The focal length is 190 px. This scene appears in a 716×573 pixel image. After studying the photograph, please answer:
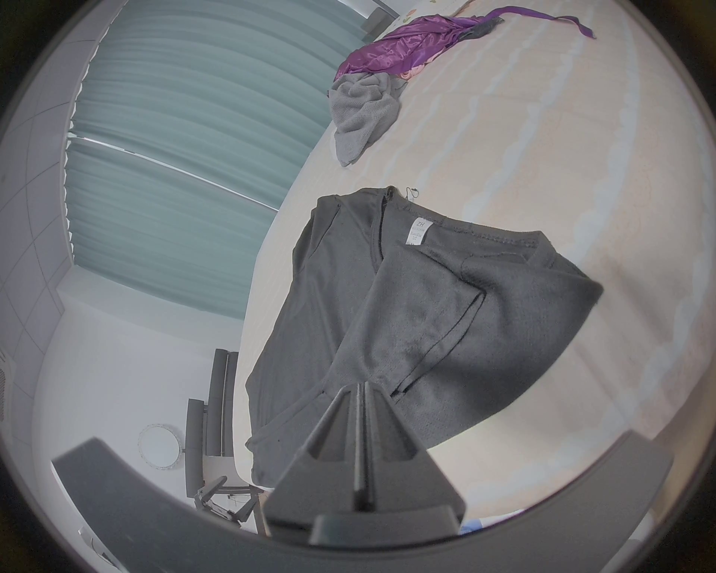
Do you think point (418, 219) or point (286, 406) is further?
point (286, 406)

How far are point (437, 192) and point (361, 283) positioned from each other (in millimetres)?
121

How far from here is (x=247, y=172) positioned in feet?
4.16

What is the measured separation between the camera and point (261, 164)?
4.147 feet

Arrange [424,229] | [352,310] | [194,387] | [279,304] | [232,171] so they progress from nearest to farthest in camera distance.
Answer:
[424,229]
[352,310]
[279,304]
[232,171]
[194,387]

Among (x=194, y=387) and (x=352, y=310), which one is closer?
(x=352, y=310)

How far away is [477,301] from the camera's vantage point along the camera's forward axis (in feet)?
0.35

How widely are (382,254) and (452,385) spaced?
14.0 centimetres

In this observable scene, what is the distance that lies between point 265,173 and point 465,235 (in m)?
1.68

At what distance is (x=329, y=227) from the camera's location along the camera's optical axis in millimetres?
325

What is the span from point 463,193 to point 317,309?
0.735 feet

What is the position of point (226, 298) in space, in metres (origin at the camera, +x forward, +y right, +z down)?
(2.072, -1.593, 0.143)

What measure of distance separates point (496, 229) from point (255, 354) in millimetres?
642

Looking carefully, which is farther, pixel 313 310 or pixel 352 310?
pixel 313 310

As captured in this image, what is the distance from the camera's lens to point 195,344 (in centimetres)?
181.6

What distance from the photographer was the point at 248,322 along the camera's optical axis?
81.6 centimetres

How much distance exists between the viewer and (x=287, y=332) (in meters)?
0.34

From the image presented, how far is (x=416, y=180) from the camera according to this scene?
19.1 centimetres

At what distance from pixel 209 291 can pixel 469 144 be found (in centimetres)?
257.0

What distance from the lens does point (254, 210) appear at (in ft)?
4.89

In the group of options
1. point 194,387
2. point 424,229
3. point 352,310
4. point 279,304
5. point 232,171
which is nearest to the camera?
point 424,229

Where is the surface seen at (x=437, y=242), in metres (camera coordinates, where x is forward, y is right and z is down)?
(0.147, 0.065, -0.035)

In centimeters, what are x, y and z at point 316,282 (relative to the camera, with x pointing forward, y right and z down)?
(29.6, -6.4, -0.7)
